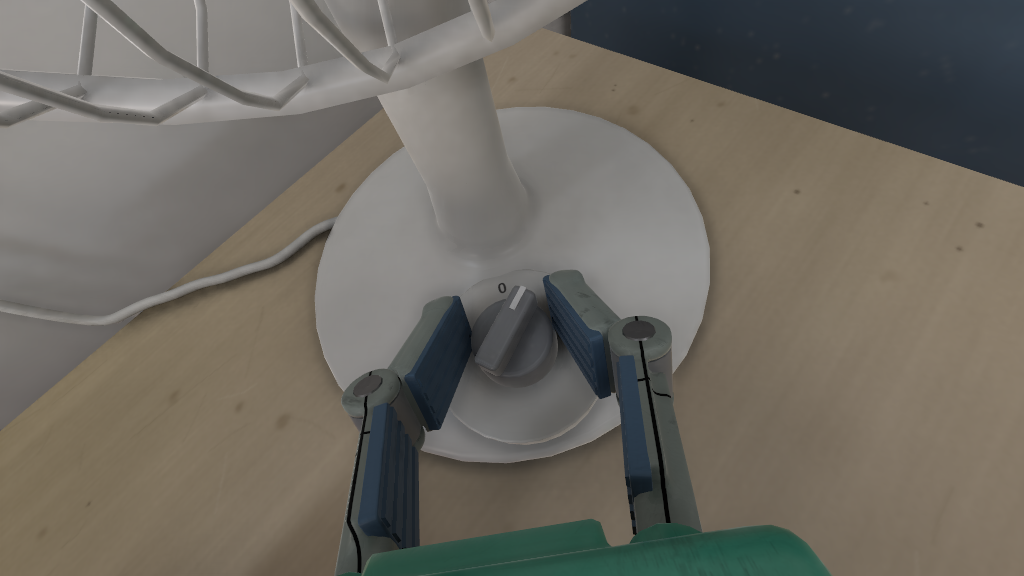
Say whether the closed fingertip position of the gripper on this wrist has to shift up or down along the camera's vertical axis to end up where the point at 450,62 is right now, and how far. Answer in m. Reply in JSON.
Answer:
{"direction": "up", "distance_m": 0.054}

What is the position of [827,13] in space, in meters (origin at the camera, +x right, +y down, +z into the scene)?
(0.235, -0.204, 0.268)

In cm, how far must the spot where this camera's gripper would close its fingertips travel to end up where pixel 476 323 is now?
1.3

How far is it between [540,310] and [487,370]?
0.029 metres

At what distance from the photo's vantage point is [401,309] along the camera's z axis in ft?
0.550

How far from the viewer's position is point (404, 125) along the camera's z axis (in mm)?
106

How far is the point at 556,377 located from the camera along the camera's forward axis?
0.134 meters

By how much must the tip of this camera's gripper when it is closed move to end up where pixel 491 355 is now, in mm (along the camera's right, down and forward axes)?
(-5, 8, -12)

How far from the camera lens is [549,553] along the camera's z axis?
43 millimetres

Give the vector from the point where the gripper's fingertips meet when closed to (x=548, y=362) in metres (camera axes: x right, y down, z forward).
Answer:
(0.014, 0.013, 0.002)

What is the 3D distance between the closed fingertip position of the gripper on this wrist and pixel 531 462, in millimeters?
71

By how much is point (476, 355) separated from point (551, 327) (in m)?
0.029

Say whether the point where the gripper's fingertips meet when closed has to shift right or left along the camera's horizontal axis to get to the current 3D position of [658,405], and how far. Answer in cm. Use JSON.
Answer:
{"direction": "right", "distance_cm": 3.2}

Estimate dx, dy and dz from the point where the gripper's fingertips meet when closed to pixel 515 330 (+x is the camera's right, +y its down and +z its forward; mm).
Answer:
(3, 1, -9)

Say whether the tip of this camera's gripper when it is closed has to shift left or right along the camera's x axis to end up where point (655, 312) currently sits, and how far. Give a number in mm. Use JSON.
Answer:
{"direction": "right", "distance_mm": 63}

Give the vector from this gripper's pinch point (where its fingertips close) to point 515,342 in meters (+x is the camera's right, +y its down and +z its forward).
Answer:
(0.003, 0.005, -0.006)

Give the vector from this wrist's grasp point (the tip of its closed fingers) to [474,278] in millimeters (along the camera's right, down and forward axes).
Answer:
(-15, -17, 32)

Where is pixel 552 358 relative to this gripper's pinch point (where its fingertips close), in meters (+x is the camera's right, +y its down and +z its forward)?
(0.016, 0.012, 0.004)

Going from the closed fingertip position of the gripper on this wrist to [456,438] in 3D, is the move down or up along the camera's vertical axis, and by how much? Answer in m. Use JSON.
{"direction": "down", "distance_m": 0.050}

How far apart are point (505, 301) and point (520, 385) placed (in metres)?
0.032
